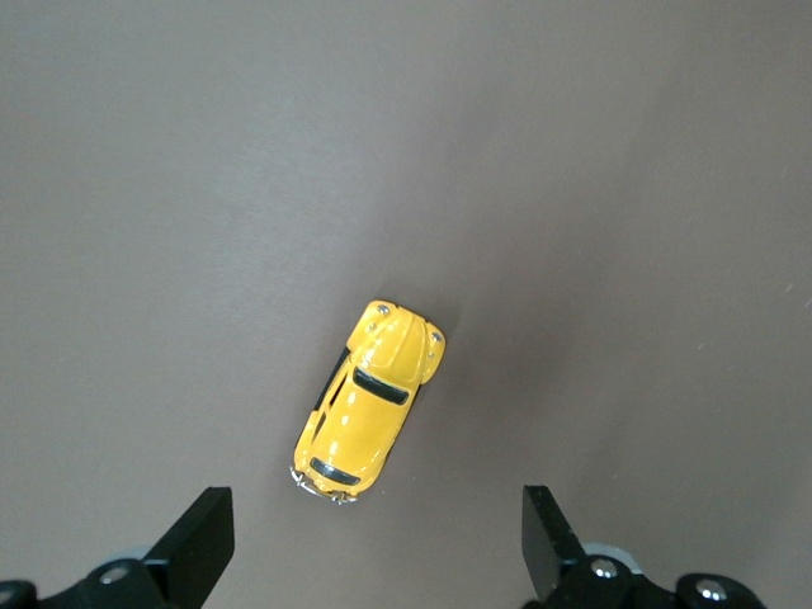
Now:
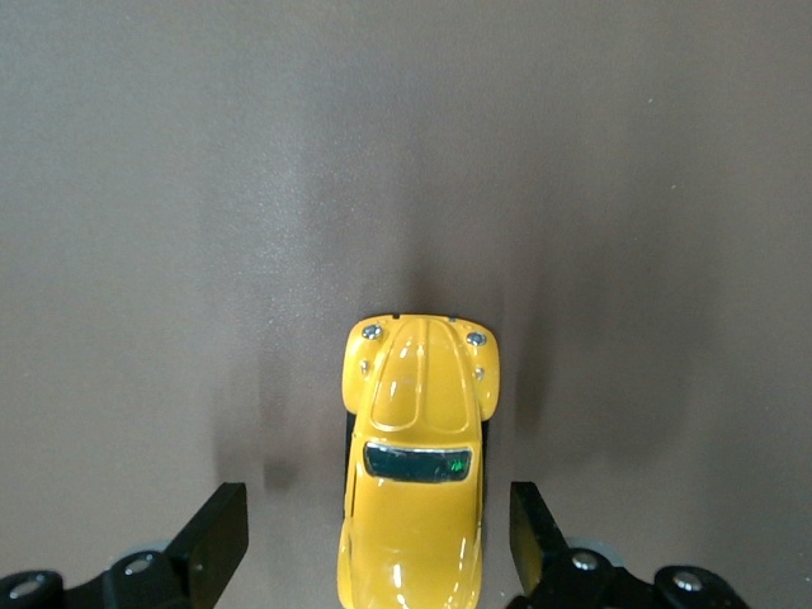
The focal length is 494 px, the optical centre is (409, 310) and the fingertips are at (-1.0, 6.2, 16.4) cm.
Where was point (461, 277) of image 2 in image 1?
[441, 300]
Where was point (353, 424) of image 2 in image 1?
[347, 354]
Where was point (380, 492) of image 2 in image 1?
[354, 394]
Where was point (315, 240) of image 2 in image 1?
[368, 244]
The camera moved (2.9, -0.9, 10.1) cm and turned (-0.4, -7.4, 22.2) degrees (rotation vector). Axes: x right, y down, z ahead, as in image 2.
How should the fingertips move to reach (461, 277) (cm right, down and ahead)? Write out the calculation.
Same point in image 1: (441, 300)
Lens distortion: small
Corrected for the turn = (441, 300) rotated by (0.4, 7.4, -22.2) degrees = (497, 273)
Disparity in x = 497 − 461 = 36 px
Pixels from centre = 497 − 409 = 88 px
Depth = (focal length × move right − pixels from centre × move ahead) / disparity = (494 × 2.9 − 88 × 10.1) / 36 = (1432.6 − 888.8) / 36 = 543.8 / 36 = 15.1 cm
Right of the camera = (x − centre x) × depth / focal length = (461 − 409) × 15.1 / 494 = 1.6 cm
Down from the camera = (y − centre y) × depth / focal length = (277 − 310) × 15.1 / 494 = -1.0 cm
From the fingertips = (right, down, depth) − fingertips = (1.6, -1.0, 15.1) − (-1.0, 6.2, 16.4) = (2.6, -7.2, -1.3) cm
Between the fingers? no
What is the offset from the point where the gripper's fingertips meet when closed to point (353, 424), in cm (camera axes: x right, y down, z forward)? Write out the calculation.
Same point in image 1: (347, 354)
Lens distortion: small
Corrected for the turn = (347, 354) rotated by (0.4, 7.4, -22.2) degrees = (430, 358)
Disparity in x = 430 − 353 = 77 px
Pixels from centre = 430 − 409 = 21 px
Depth = (focal length × move right − pixels from centre × move ahead) / disparity = (494 × 2.9 − 21 × 10.1) / 77 = (1432.6 − 212.1) / 77 = 1220.5 / 77 = 15.9 cm
Right of the camera = (x − centre x) × depth / focal length = (353 − 409) × 15.9 / 494 = -1.8 cm
Down from the camera = (y − centre y) × depth / focal length = (424 − 310) × 15.9 / 494 = 3.7 cm
From the fingertips = (right, down, depth) − fingertips = (-1.8, 3.7, 15.9) − (-1.0, 6.2, 16.4) = (-0.8, -2.5, -0.5) cm
Between the fingers? no
